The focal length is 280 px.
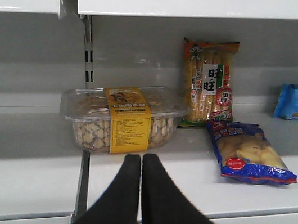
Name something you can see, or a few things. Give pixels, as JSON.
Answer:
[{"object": "clear snack tray", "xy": [123, 120]}]

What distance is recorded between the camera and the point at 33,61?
64.1 cm

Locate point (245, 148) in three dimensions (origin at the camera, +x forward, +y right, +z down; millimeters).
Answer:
(510, 177, 66)

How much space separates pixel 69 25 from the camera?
618 millimetres

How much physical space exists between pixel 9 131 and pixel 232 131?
47.7cm

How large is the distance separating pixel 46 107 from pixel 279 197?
1.788ft

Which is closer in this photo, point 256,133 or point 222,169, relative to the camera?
point 222,169

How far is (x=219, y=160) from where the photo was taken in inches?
19.96

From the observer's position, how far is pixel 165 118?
52.5 cm

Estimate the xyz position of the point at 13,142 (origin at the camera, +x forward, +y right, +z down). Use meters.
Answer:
(0.562, -0.276, 0.063)

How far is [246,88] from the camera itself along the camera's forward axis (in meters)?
0.753

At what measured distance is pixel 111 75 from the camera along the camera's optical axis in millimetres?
680

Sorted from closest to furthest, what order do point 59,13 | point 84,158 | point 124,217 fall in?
point 124,217
point 59,13
point 84,158

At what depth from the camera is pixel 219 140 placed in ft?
1.839

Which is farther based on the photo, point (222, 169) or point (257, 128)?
point (257, 128)

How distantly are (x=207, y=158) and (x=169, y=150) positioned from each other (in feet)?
0.247

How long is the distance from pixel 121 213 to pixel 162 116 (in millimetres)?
445

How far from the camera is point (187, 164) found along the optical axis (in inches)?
20.21
